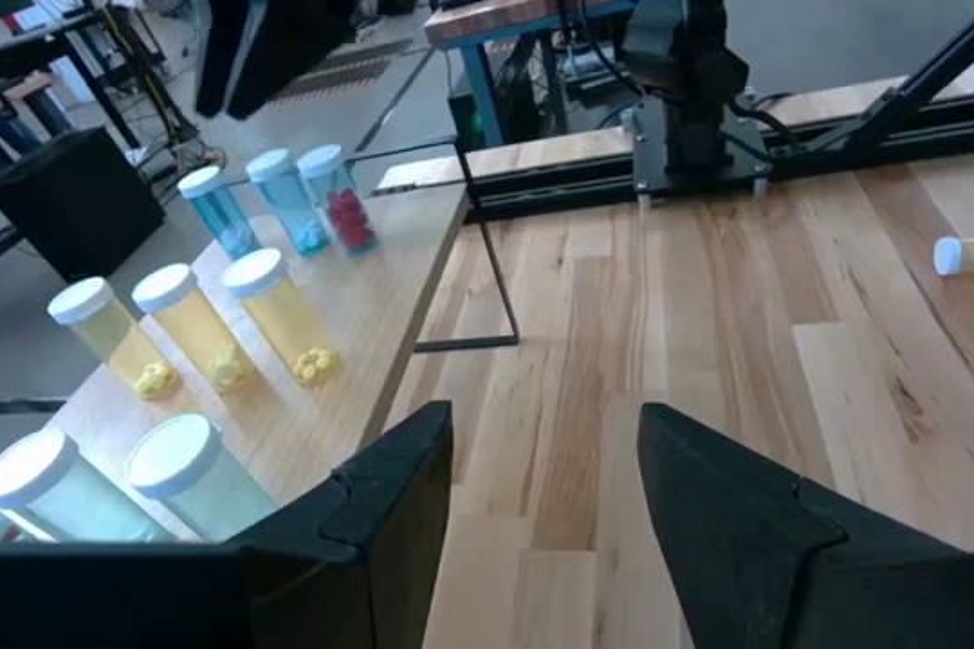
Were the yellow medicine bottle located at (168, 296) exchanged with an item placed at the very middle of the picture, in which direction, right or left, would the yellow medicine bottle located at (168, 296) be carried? right
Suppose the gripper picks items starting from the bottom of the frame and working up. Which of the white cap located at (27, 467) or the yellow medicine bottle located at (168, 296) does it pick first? the white cap
